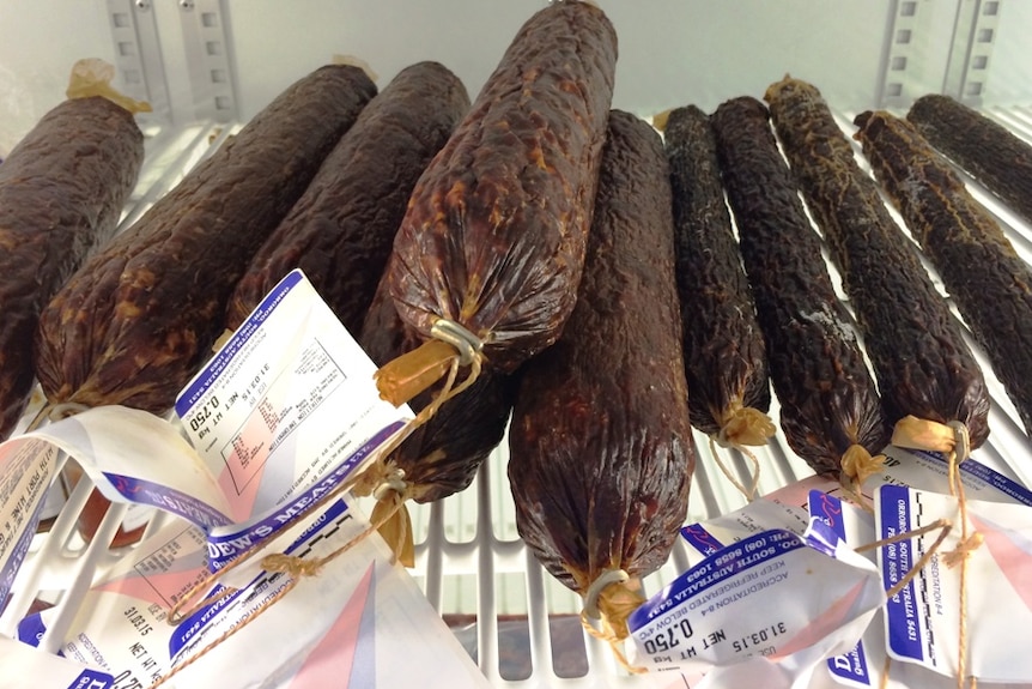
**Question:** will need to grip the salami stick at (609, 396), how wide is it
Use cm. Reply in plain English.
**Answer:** The physical width of the salami stick at (609, 396) comes out to 6.6 cm.

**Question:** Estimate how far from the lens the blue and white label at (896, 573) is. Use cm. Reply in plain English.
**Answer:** Looking through the camera, the blue and white label at (896, 573) is about 49.4 cm away.

